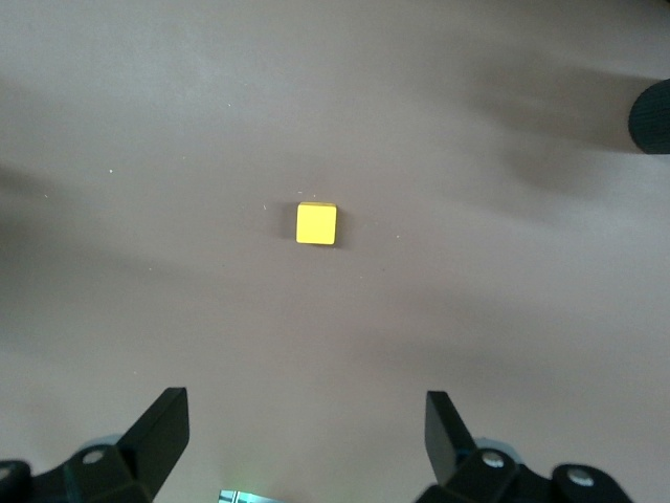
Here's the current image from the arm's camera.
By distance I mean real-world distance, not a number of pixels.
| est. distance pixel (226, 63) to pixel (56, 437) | 64 centimeters |
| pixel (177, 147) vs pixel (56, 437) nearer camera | pixel (177, 147) |
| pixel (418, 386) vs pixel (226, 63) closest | pixel (226, 63) |
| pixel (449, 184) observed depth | 56 centimeters |
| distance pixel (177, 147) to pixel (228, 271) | 19 centimeters |
